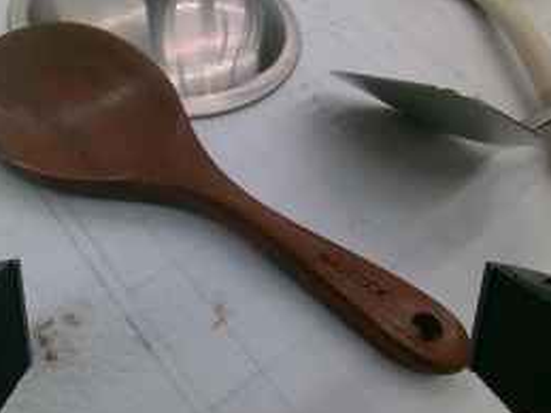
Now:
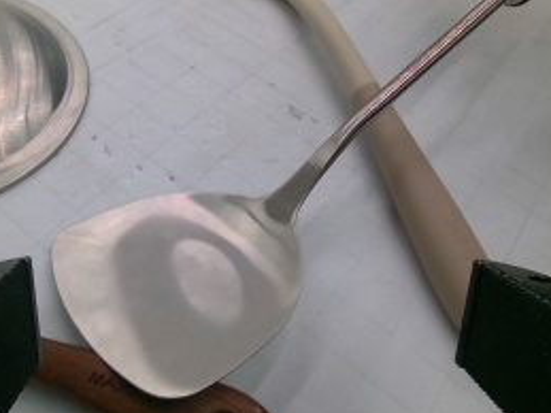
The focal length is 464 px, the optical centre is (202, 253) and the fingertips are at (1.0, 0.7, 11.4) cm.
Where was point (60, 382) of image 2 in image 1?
[295, 253]
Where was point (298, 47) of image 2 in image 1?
[485, 47]
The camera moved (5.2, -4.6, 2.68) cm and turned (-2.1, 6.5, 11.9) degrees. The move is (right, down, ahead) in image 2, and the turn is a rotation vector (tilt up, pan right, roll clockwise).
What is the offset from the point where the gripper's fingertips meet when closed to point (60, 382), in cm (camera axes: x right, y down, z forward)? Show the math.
In image 1: (295, 253)
Lens distortion: small
With the camera's turn undone = (295, 253) rotated by (2.1, -6.5, -11.9) degrees = (238, 223)
Parallax in x = 238 - 60 = 178 px
Pixels from centre = 238 - 202 = 36 px
Depth = (focal length × move right - pixels from centre × move ahead) / parallax = (464 × 5.2 - 36 × 2.68) / 178 = (2412.8 - 96.48) / 178 = 2316.32 / 178 = 13.0 cm
Right of the camera = (x - centre x) × depth / focal length = (60 - 202) × 13.0 / 464 = -4.0 cm
Down from the camera = (y - centre y) × depth / focal length = (382 - 253) × 13.0 / 464 = 3.6 cm
Offset = (right, down, depth) - fingertips = (-4.0, 3.6, 13.0) - (1.0, 0.7, 11.4) = (-5.0, 2.9, 1.6) cm
Would the fingertips close on that exact spot? no
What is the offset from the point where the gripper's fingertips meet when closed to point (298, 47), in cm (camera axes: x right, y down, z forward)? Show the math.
In image 1: (485, 47)
Lens distortion: small
With the camera's turn undone = (485, 47) rotated by (2.1, -6.5, -11.9) degrees = (375, -9)
Parallax in x = 375 - 298 = 77 px
Pixels from centre = 375 - 202 = 173 px
Depth = (focal length × move right - pixels from centre × move ahead) / parallax = (464 × 5.2 - 173 × 2.68) / 77 = (2412.8 - 463.64) / 77 = 1949.16 / 77 = 25.3 cm
Right of the camera = (x - centre x) × depth / focal length = (298 - 202) × 25.3 / 464 = 5.2 cm
Down from the camera = (y - centre y) × depth / focal length = (47 - 253) × 25.3 / 464 = -11.2 cm
Offset = (right, down, depth) - fingertips = (5.2, -11.2, 25.3) - (1.0, 0.7, 11.4) = (4.2, -11.9, 13.9) cm
Would the fingertips close on that exact spot? no
